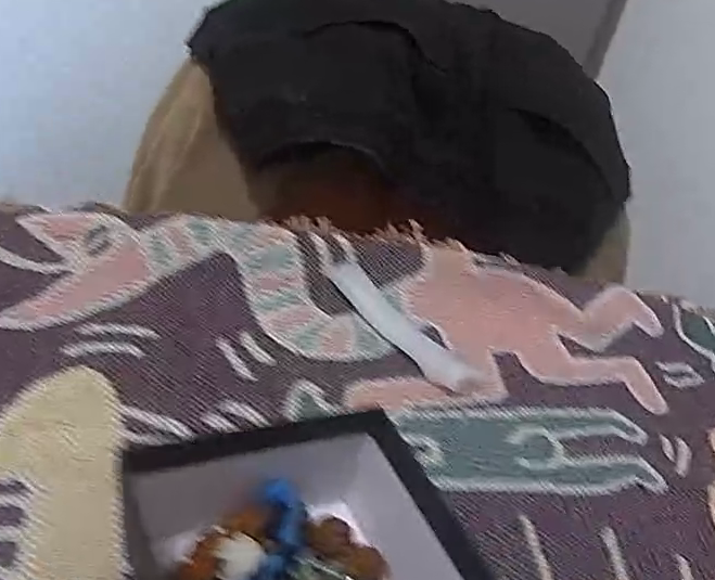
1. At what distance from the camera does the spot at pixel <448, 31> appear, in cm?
65.4cm
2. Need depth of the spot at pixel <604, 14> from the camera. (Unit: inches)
64.3in
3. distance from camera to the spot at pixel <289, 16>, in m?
0.594m
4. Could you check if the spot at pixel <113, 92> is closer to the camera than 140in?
Yep
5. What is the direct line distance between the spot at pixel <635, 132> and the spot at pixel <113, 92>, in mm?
1292mm
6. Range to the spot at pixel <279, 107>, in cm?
54.5cm
